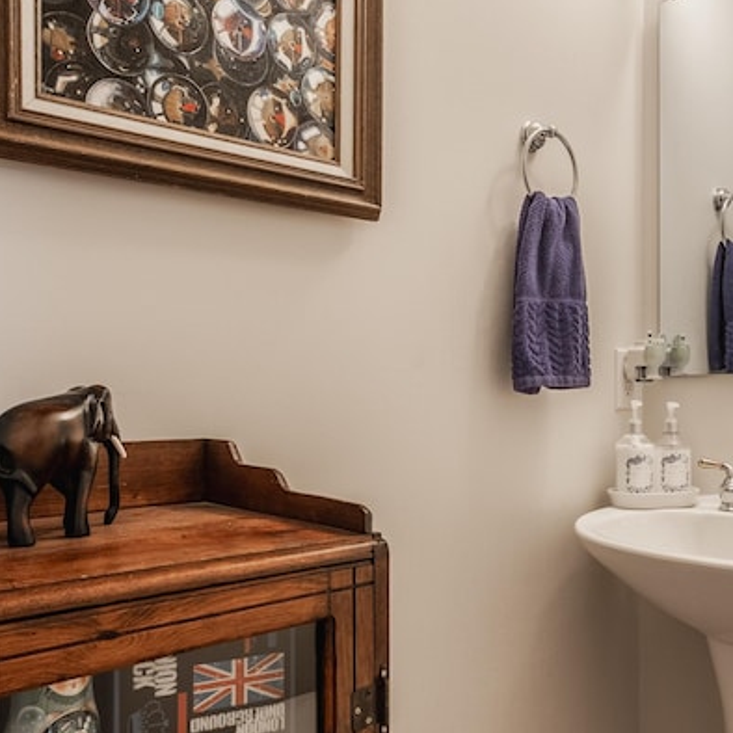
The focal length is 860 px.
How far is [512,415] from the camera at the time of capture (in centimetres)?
152

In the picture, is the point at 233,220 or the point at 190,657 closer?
the point at 190,657

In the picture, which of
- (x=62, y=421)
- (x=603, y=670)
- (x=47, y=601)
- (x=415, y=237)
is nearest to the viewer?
(x=47, y=601)

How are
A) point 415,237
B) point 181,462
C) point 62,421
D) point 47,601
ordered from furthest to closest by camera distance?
1. point 415,237
2. point 181,462
3. point 62,421
4. point 47,601

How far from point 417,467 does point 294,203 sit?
1.50ft

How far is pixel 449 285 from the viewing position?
1420mm

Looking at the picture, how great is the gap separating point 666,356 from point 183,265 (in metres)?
1.04

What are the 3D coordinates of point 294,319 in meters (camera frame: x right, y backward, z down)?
(-0.10, -1.23, -0.07)

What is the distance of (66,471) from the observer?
2.62ft

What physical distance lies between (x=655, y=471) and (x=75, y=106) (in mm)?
1154

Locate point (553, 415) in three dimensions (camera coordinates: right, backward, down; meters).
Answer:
(0.35, -1.59, 0.09)

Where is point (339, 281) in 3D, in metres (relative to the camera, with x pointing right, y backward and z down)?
(-0.04, -1.27, -0.12)

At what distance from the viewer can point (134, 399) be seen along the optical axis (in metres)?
1.07

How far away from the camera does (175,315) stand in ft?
3.64

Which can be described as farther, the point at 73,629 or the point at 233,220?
the point at 233,220

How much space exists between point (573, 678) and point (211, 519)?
1.01 metres

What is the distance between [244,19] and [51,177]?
331mm

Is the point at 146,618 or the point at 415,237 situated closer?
the point at 146,618

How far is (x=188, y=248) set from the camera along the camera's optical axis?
44.2 inches

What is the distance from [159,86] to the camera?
1.06 meters

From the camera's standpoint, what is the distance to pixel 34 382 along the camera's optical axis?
3.26 ft

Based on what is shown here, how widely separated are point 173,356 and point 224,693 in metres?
0.48

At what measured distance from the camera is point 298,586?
759 millimetres
